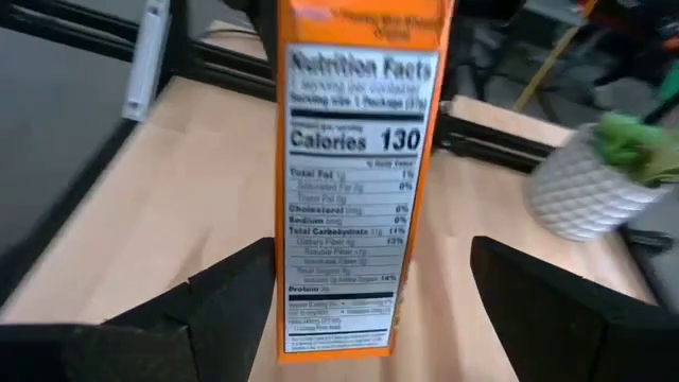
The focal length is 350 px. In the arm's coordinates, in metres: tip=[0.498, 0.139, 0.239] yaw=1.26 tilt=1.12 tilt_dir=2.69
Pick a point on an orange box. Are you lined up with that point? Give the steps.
Orange box: at (362, 47)
Spot straight below the gripper: (380, 250)
Gap right in the picture: about -0.023 m
Gap up in the picture: about 0.015 m
Picture right, in the arm's axes = (cos(yaw), sin(yaw)) = (cos(1.26), sin(1.26)) = (0.306, 0.952)
Picture up, in the arm's axes = (-sin(yaw), cos(yaw)) = (-0.952, 0.306)
Move = gap right * picture right + gap up * picture up = -0.023 * (0.306, 0.952) + 0.015 * (-0.952, 0.306) = (-0.021, -0.017) m
Target = tip + move = (0.498, 0.139) + (-0.021, -0.017) = (0.477, 0.122) m
Length of the move = sqrt((-0.021)^2 + (-0.017)^2) = 0.027 m
Lined up (within 0.02 m)? 0.027 >= 0.02, so no
